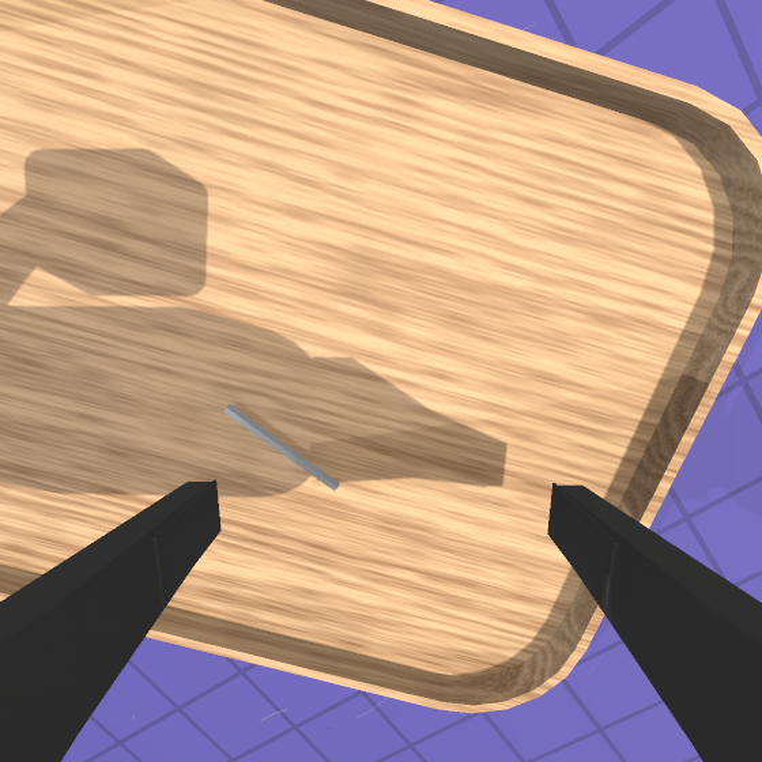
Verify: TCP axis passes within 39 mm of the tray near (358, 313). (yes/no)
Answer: no
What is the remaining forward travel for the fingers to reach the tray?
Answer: 21 mm
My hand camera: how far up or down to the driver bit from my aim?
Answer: up 11 mm
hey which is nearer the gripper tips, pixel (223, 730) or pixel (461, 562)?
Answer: pixel (461, 562)
